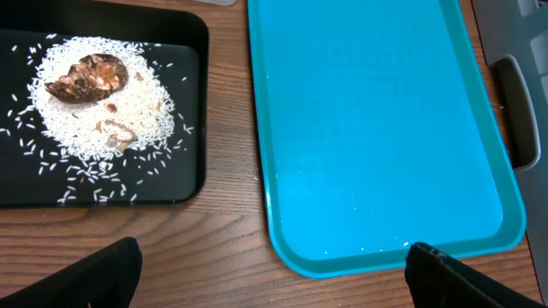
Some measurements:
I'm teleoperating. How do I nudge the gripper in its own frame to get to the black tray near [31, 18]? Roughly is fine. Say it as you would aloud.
left by two hundred twenty-four millimetres; up by seventy-three millimetres; forward by two hundred twelve millimetres
